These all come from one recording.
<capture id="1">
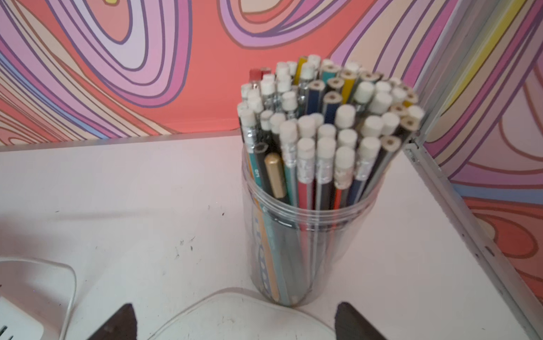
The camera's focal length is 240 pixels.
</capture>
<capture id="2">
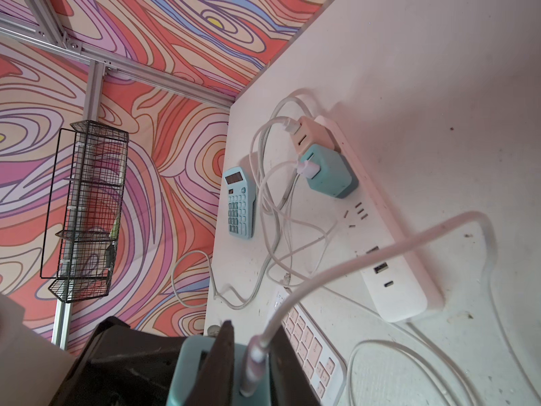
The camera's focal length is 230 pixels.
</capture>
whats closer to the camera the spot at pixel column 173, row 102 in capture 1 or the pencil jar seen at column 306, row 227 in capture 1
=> The pencil jar seen at column 306, row 227 in capture 1
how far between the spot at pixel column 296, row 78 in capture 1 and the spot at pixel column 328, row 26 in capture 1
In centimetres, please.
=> About 26.7 cm
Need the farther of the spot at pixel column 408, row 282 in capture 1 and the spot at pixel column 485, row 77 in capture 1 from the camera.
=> The spot at pixel column 485, row 77 in capture 1
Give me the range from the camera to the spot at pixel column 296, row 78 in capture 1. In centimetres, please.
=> About 12.6 cm
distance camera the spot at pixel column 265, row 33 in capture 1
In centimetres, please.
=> About 33.9 cm
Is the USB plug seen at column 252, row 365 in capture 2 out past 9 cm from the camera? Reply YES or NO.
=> NO
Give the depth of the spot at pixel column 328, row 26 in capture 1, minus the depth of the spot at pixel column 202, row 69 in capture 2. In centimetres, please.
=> -26.5 cm
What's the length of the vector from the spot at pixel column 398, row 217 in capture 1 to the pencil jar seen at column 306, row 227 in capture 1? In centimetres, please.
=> About 21.8 cm
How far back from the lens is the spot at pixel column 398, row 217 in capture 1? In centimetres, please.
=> About 30.2 cm
